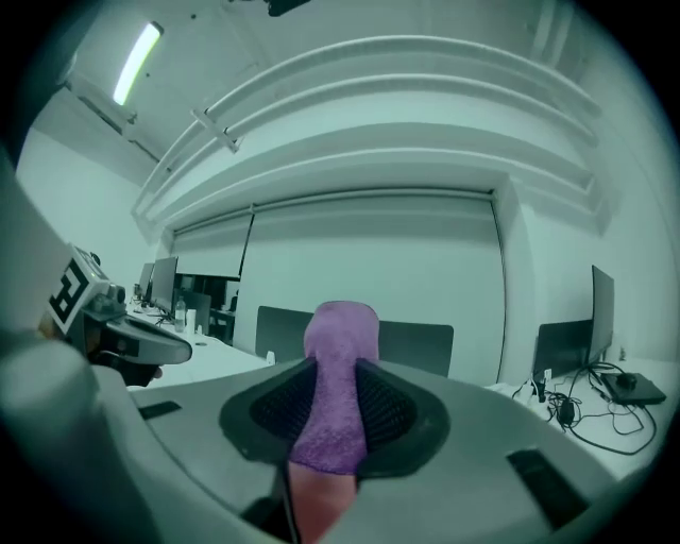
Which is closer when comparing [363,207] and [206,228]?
[363,207]

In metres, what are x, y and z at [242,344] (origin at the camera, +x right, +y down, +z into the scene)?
(-0.701, 0.486, 1.000)

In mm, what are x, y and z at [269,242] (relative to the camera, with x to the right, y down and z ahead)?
(-518, -250, 1099)

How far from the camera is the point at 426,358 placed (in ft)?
1.57

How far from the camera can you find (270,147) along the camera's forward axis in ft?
2.88

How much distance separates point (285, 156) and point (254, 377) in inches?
50.15

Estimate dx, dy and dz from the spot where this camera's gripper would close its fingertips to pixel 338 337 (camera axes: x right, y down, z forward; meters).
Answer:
(0.005, -0.009, 0.008)

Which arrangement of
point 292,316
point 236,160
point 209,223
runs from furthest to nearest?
point 209,223 → point 236,160 → point 292,316

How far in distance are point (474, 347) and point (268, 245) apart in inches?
56.06

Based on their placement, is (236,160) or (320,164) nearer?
(320,164)

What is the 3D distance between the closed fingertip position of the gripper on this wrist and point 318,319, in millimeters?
31

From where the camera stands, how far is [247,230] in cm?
119.3

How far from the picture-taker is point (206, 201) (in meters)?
1.17

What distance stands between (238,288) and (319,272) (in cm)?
76.6

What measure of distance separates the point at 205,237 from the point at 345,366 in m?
1.96

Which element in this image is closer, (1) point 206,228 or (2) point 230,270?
(2) point 230,270

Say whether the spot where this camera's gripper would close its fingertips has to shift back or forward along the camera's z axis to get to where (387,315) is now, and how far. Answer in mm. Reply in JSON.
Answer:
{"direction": "forward", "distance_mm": 698}

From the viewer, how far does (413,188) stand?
2.837 ft

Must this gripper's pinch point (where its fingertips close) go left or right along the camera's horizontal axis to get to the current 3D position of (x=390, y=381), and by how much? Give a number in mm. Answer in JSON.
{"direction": "right", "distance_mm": 32}

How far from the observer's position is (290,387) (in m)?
0.07

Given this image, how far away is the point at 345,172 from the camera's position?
84.3 centimetres

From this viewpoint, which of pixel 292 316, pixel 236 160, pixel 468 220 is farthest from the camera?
pixel 236 160

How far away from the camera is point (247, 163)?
95.7 centimetres

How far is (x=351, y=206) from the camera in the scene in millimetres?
980

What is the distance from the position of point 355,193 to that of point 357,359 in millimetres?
1045

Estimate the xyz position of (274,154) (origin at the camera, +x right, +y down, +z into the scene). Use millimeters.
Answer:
(-455, -847, 905)

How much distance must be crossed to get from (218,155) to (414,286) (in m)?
2.00
